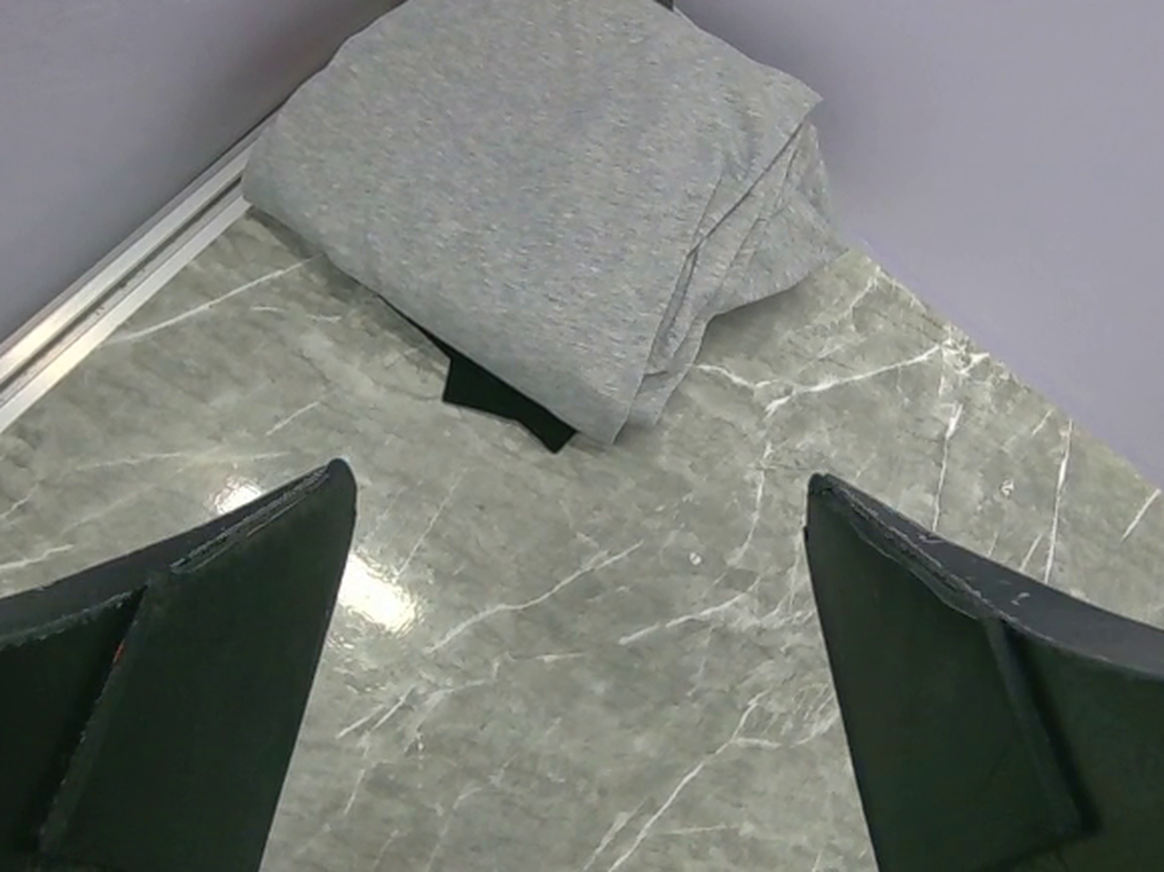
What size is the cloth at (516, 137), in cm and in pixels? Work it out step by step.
Real size: about 26.1 cm
Opposite edges: (365, 30), (747, 301)
Size in pixels = sqrt((747 - 365)^2 + (301 - 30)^2) = 468 px
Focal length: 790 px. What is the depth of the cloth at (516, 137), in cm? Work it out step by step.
Distance from the camera = focal length * real size / size in pixels = 790 * 26.1 / 468 = 44.1 cm
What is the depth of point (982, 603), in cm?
8.5
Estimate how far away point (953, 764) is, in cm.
8.5
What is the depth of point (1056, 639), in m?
0.073
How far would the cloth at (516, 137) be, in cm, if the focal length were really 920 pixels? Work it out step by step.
Distance from the camera = focal length * real size / size in pixels = 920 * 26.1 / 468 = 51.3 cm
